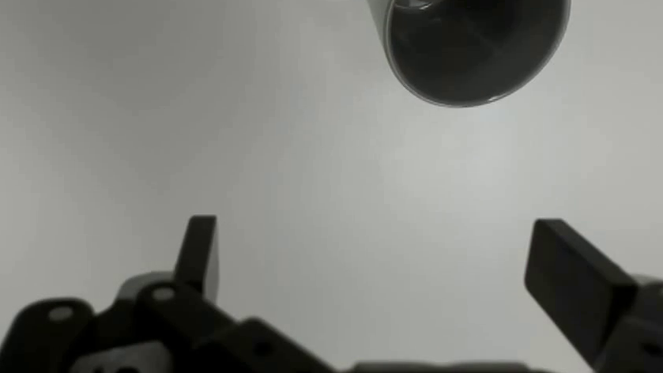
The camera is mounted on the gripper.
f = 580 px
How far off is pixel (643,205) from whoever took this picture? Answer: 530 millimetres
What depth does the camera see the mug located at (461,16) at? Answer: 377 millimetres
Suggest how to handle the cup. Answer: Grip it gently by its sides.
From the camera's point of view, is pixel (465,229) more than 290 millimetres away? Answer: yep
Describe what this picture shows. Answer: A robot gripper with two dark fingers is open above a plain pale surface, with a dark-looking cup partly visible at the top edge.
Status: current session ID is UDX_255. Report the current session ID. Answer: The current session ID is UDX_255.
